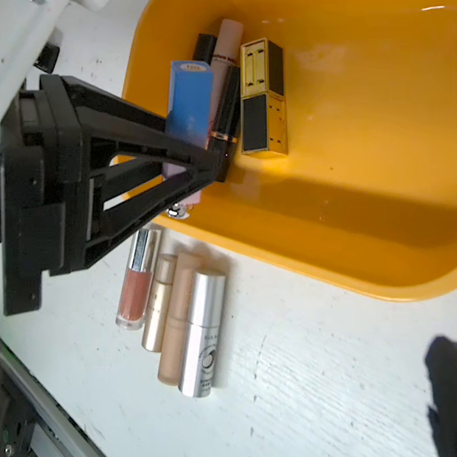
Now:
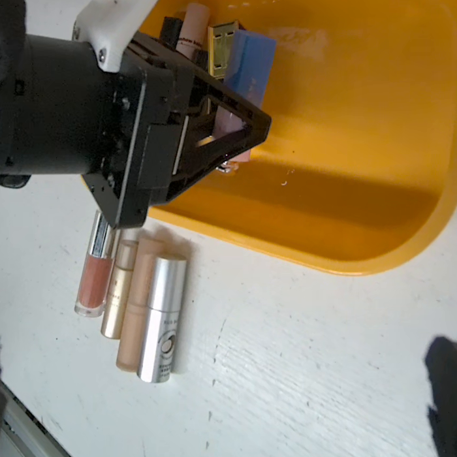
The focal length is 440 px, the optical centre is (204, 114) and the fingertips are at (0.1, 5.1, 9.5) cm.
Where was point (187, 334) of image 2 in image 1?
[227, 349]
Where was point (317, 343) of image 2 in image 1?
[361, 363]
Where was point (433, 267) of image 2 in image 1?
out of view
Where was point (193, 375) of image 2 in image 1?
[234, 391]
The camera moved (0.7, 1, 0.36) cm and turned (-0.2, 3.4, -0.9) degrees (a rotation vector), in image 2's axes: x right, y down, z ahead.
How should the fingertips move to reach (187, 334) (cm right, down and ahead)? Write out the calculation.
Match in image 1: (227, 349)
Lens distortion: small, but non-square pixels can throw off triangulation
Depth by eye ≈ 30.1 cm
Right of the camera ≈ -1.1 cm
Down from the camera ≈ 14.0 cm
Offset = (right, down, depth) - fingertips = (-1.1, 14.0, 30.1) - (0.1, 5.1, 9.5) = (-1.2, 8.9, 20.6) cm
Would the fingertips close on that exact spot? no
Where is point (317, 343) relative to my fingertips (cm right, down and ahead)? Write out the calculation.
Match in image 1: (361, 363)
Lens distortion: small, but non-square pixels can throw off triangulation
Depth by eye ≈ 25.0 cm
Right of the camera ≈ 6.4 cm
Down from the camera ≈ 12.1 cm
Offset = (right, down, depth) - fingertips = (6.4, 12.1, 25.0) - (0.1, 5.1, 9.5) = (6.3, 7.0, 15.5) cm
Would the fingertips close on that exact spot? no
